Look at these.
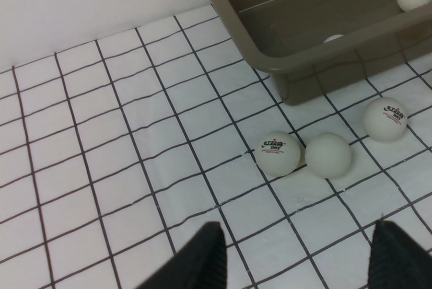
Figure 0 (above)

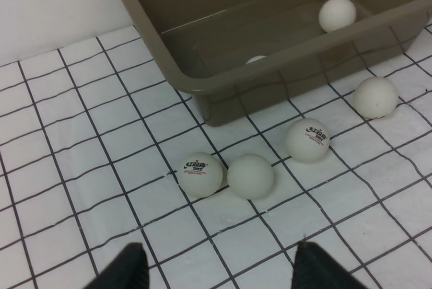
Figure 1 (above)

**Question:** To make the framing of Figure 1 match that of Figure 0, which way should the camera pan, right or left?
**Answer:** left

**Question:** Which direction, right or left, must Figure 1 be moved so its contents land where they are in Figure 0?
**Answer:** right

